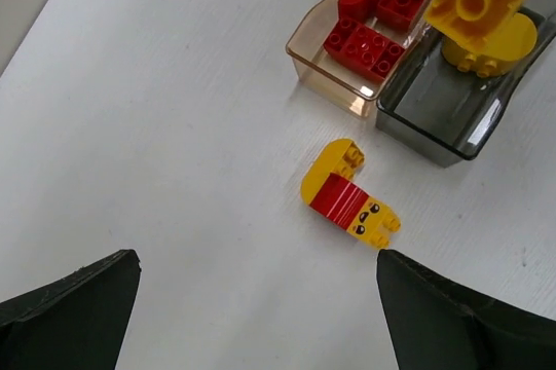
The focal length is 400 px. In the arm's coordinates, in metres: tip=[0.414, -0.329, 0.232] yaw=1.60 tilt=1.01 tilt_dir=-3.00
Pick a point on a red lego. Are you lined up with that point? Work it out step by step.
Red lego: at (398, 7)
Where the gripper would land if lowered vertically: (306, 257)
Error right in the picture ≈ 0.084 m
Error up in the picture ≈ 0.205 m
Picture right, in the arm's axes = (cos(yaw), sin(yaw)) = (cos(1.60), sin(1.60)) = (-0.029, 1.000)
Picture up, in the arm's axes = (-sin(yaw), cos(yaw)) = (-1.000, -0.029)
Move = error right · picture right + error up · picture up = 0.084 · (-0.029, 1.000) + 0.205 · (-1.000, -0.029) = (-0.207, 0.078) m
Target = tip + move = (0.414, -0.329) + (-0.207, 0.078) = (0.207, -0.251) m
Distance to move = √((-0.207)² + 0.078²) = 0.221 m
Lined up (within 0.02 m)? 0.221 ≥ 0.02, so no
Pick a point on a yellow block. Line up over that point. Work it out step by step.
Yellow block: at (515, 41)
Where the gripper would land if lowered vertically: (306, 257)
Error right in the picture ≈ 0.166 m
Error up in the picture ≈ 0.161 m
Picture right, in the arm's axes = (cos(yaw), sin(yaw)) = (cos(1.60), sin(1.60)) = (-0.029, 1.000)
Picture up, in the arm's axes = (-sin(yaw), cos(yaw)) = (-1.000, -0.029)
Move = error right · picture right + error up · picture up = 0.166 · (-0.029, 1.000) + 0.161 · (-1.000, -0.029) = (-0.166, 0.161) m
Target = tip + move = (0.414, -0.329) + (-0.166, 0.161) = (0.248, -0.168) m
Distance to move = √((-0.166)² + 0.161²) = 0.231 m
Lined up before the move (within 0.02 m)? 0.231 ≥ 0.02, so no
